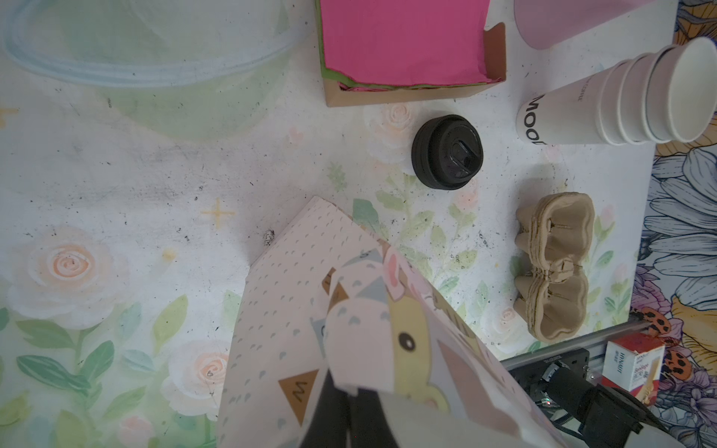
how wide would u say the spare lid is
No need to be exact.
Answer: Around 9 cm across.
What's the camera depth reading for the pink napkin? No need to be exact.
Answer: The pink napkin sits about 27 cm away.
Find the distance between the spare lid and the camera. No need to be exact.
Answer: It's roughly 31 cm from the lens.
